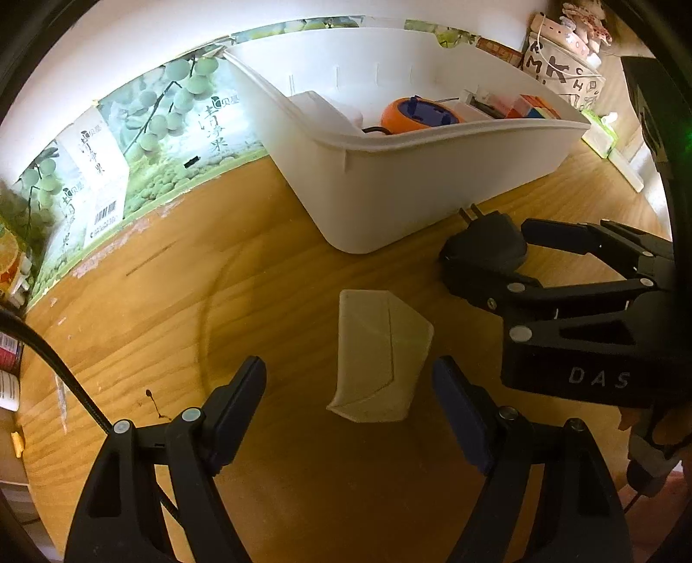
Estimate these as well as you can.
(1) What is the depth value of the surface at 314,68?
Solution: 22.1 cm
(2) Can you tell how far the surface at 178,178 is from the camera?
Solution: 18.9 cm
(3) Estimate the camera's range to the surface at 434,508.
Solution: 9.7 cm
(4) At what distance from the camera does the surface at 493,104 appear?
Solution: 21.0 cm
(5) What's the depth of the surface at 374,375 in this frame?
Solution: 10.5 cm
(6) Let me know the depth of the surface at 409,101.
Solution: 18.3 cm
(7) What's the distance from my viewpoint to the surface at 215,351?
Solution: 13.0 cm
